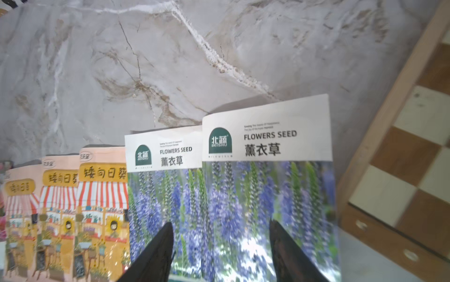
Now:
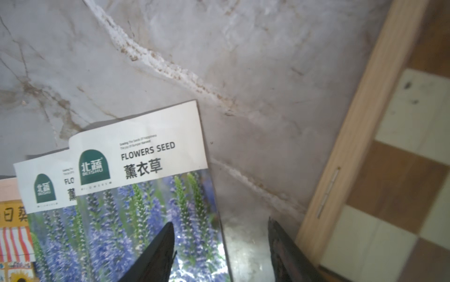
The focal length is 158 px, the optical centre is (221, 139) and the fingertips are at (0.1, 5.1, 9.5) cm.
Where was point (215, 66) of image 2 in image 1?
[282, 80]
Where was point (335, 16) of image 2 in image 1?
[377, 53]
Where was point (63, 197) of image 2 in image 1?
[157, 163]
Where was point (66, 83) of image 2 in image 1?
[169, 84]
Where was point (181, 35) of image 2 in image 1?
[259, 58]
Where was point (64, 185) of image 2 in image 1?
[159, 154]
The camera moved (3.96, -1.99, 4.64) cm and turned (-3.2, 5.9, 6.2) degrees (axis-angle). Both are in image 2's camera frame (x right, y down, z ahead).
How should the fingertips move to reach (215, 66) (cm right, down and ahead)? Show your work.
Match in image 1: (282, 80)
Lens distortion: small
Without the rotation = (282, 80) rotated by (3.2, -5.9, -6.2) degrees = (258, 66)
Shift in x = 258 - 215 = 43 px
Pixels from centre = 258 - 221 = 37 px
Depth = (focal length * move right - pixels from centre * move ahead) / shift = (158 * 3.96 - 37 * 4.64) / 43 = (625.68 - 171.68) / 43 = 454 / 43 = 10.6 cm
Right of the camera: about -0.4 cm
Down from the camera: about -4.6 cm
From the fingertips = (right, down, depth) - fingertips = (-0.4, -4.6, 10.6) - (0.1, 5.1, 9.5) = (-0.5, -9.7, 1.1) cm
Between the fingers? no
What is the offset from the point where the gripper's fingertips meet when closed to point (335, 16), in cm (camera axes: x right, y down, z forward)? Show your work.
Match in image 1: (377, 53)
Lens distortion: small
Without the rotation = (377, 53) rotated by (3.2, -5.9, -6.2) degrees = (343, 35)
Shift in y = 35 - 16 = 19 px
Pixels from centre = 35 - 139 = -104 px
Depth = (focal length * move down - pixels from centre * move ahead) / shift = (158 * (-1.99) - (-104) * 4.64) / 19 = (-314.42 - (-482.56)) / 19 = 168.14 / 19 = 8.8 cm
Right of the camera: about 6.3 cm
Down from the camera: about -6.4 cm
From the fingertips = (right, down, depth) - fingertips = (6.3, -6.4, 8.8) - (0.1, 5.1, 9.5) = (6.2, -11.5, -0.7) cm
Between the fingers? no
